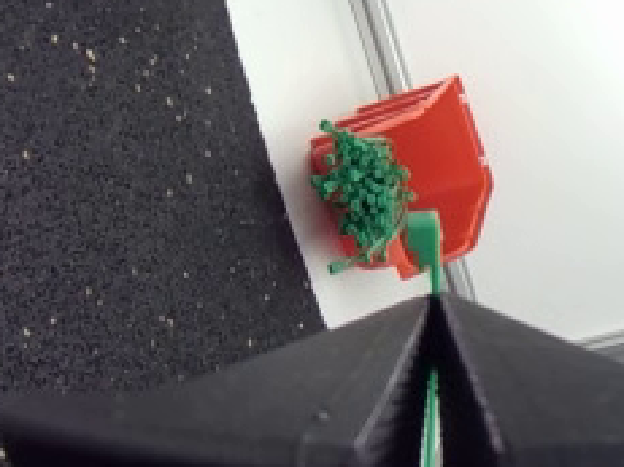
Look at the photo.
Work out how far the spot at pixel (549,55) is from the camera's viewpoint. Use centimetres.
Depth: 73.1 cm.
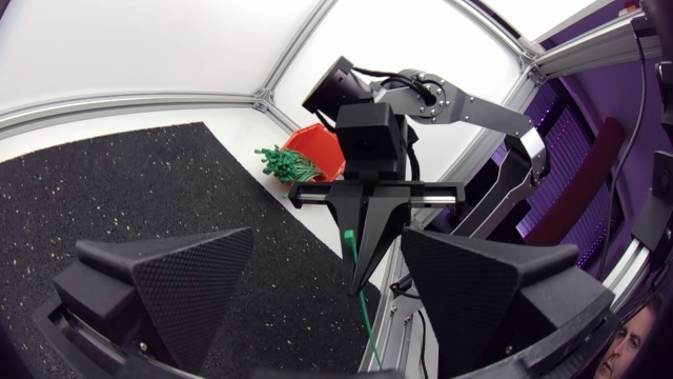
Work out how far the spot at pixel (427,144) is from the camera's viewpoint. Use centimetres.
Depth: 73.5 cm.
